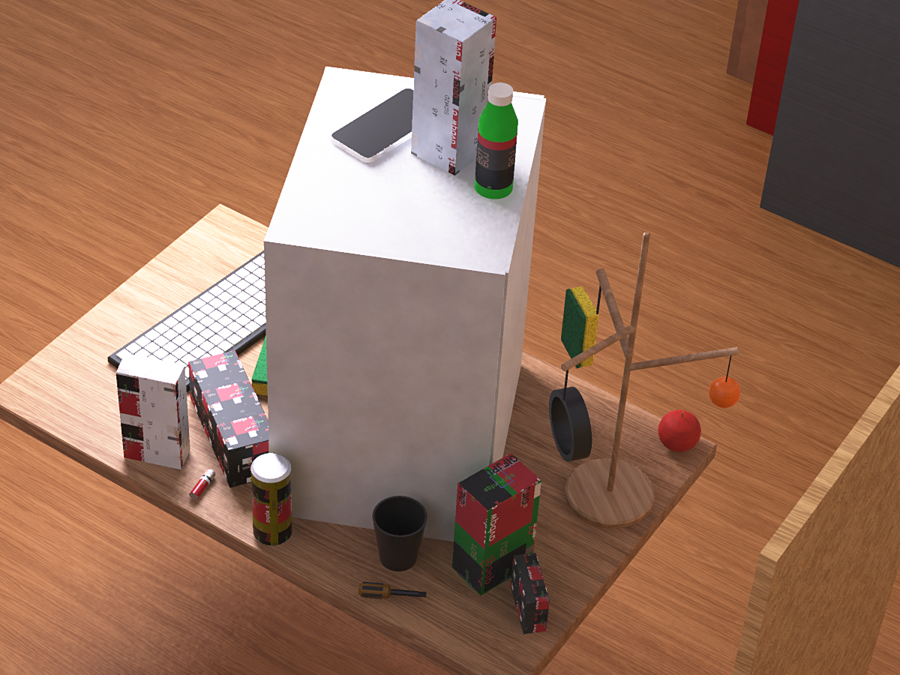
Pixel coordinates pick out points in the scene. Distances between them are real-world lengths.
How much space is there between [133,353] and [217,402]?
0.216 metres

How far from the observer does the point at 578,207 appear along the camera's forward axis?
14.197ft

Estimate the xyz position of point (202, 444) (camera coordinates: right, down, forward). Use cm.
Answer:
(-35.2, 15.2, 289.0)

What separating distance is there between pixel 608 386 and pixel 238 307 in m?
1.072

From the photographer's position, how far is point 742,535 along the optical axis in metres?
3.673

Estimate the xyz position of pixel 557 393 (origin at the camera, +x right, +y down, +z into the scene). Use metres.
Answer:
(0.137, 0.071, 2.600)

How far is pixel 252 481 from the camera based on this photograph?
2688 mm

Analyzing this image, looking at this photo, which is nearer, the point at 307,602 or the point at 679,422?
the point at 679,422

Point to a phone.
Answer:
(378, 128)

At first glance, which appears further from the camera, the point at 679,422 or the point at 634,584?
the point at 634,584

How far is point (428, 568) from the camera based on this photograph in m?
2.742

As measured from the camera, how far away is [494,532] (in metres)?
2.637

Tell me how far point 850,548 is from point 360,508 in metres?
0.669

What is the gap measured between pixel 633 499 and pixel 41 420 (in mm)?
849

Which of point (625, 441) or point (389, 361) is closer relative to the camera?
point (389, 361)

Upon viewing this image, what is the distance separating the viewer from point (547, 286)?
162.93 inches

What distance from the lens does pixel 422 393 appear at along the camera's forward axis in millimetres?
2594

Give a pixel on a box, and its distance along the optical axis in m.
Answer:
(451, 82), 2.480 m

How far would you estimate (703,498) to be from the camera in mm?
3734
